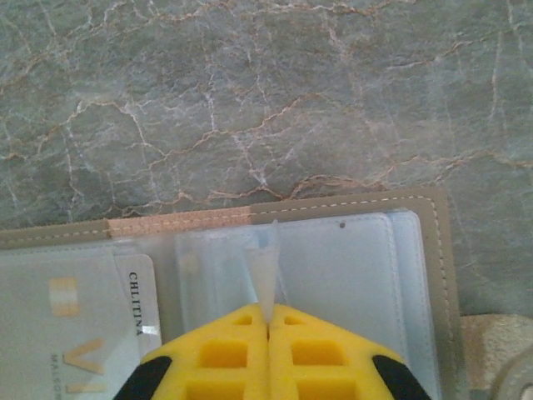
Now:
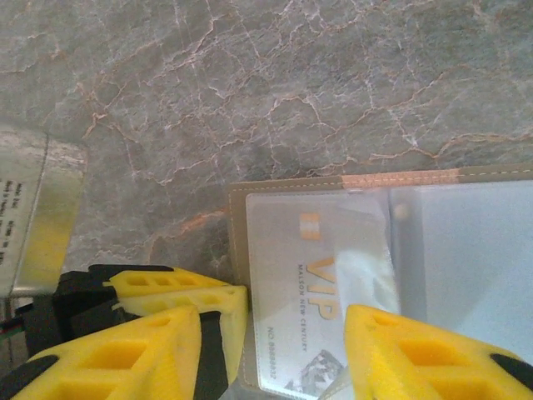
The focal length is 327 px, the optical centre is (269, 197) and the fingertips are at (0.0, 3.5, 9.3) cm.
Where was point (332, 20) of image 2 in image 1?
[166, 7]
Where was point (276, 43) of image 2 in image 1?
[84, 21]
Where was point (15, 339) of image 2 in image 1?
out of view
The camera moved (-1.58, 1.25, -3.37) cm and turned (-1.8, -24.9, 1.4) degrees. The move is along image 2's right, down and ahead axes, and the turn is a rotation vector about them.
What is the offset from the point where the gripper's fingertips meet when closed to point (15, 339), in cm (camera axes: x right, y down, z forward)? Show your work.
Same point in image 1: out of view, so can't triangulate
Depth by eye: about 10.2 cm
Right of the camera = (x - centre x) * depth / focal length = (15 - 269) * 10.2 / 327 = -7.9 cm
Down from the camera = (y - centre y) * depth / focal length = (339 - 197) * 10.2 / 327 = 4.4 cm
From the fingertips = (right, down, depth) - fingertips = (-7.9, 4.4, 10.2) - (0.0, 3.5, 9.3) = (-7.9, 0.9, 0.9) cm
Between the fingers? no
